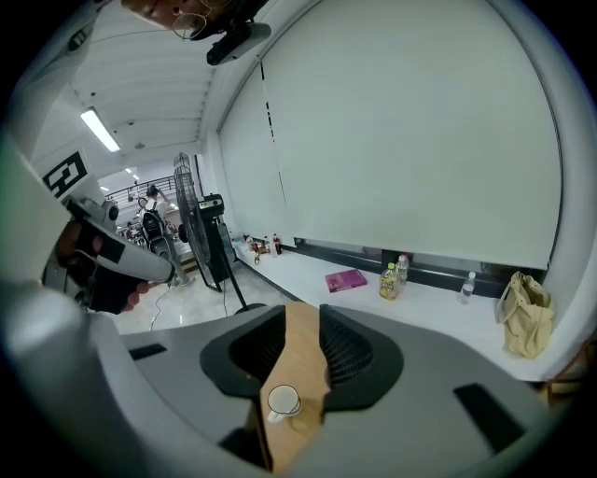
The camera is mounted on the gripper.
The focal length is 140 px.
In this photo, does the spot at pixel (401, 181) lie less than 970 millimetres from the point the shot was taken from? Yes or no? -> yes
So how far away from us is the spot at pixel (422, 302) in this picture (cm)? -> 56.3 centimetres
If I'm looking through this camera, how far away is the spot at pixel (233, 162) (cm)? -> 189.6 centimetres
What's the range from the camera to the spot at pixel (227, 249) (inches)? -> 97.5 inches
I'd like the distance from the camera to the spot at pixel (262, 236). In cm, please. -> 185.3 centimetres
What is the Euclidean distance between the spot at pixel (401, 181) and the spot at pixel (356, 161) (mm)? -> 258 millimetres
